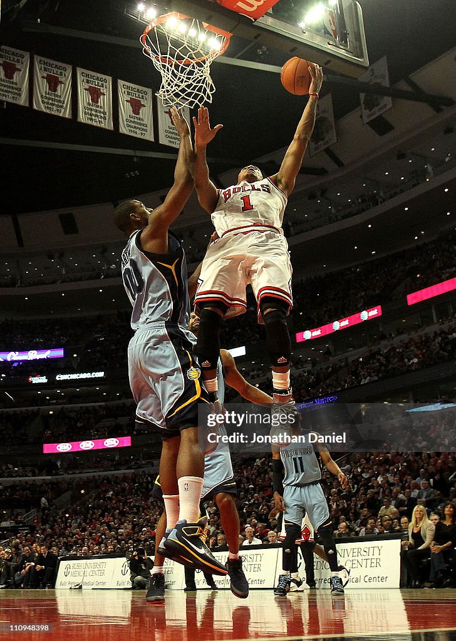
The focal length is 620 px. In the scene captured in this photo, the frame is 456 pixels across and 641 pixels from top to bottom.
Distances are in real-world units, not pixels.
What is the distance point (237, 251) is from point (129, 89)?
43.3 feet

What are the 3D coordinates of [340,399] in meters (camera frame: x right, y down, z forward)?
(5.27, 3.68, 29.06)

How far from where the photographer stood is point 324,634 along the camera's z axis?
255 cm

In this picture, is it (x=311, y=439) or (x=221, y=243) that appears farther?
(x=311, y=439)

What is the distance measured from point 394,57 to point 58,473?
95.8 feet

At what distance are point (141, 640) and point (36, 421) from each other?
41334 mm

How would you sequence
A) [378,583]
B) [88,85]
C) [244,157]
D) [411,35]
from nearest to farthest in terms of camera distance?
1. [378,583]
2. [88,85]
3. [411,35]
4. [244,157]

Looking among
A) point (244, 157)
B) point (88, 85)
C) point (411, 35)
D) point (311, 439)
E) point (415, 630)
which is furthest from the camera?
point (244, 157)

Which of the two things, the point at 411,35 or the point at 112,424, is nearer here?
the point at 411,35

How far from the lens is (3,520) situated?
35531 mm

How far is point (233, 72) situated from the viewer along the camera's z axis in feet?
86.4

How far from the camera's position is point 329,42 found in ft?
33.4

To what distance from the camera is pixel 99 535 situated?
24.0 m

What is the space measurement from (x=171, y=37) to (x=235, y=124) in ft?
73.1

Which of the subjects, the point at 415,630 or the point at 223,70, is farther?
the point at 223,70

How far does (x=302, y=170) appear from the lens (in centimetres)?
3272

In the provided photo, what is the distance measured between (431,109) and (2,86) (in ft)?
64.8

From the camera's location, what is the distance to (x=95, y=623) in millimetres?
3672

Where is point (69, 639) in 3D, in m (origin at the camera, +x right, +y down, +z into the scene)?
(-0.68, 1.37, 2.66)

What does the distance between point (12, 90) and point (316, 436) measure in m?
12.1

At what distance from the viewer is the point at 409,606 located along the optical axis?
4.77m

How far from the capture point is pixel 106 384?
39.7 m

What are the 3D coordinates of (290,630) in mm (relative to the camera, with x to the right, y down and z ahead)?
(285, 1420, 2838)
